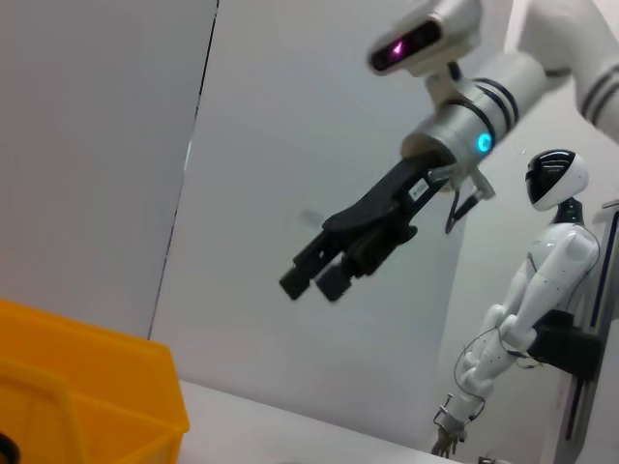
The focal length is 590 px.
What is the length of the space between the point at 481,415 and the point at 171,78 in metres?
1.99

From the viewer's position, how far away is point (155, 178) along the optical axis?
79.3 centimetres

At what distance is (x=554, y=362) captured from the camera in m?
1.81

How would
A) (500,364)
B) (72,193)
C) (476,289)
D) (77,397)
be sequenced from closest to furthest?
(77,397) < (72,193) < (500,364) < (476,289)

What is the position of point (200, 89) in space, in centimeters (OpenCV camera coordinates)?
(-14.5, -20.7, 83.8)

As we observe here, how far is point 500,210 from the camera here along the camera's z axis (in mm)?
2281

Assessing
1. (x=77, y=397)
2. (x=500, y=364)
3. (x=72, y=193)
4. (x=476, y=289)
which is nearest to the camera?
(x=77, y=397)

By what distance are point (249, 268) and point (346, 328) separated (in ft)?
0.51

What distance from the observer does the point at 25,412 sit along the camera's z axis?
390 mm

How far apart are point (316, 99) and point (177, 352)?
40.1cm

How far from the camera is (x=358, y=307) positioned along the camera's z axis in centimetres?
77.4

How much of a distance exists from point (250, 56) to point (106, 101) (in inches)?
8.23

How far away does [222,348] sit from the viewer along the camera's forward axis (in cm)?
81.4

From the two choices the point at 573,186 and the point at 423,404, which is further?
the point at 573,186

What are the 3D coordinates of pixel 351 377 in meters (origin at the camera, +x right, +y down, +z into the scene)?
(0.063, 0.187, 0.772)

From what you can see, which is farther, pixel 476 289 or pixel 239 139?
pixel 476 289

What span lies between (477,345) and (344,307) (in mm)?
1228

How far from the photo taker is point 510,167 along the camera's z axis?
2271mm

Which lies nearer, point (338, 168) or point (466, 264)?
point (338, 168)

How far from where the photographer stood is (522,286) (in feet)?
6.32

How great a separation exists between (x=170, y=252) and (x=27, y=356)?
0.33 metres

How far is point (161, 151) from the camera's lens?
0.79m

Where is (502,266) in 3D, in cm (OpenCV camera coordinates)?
(76.6, 12.1, 228.1)
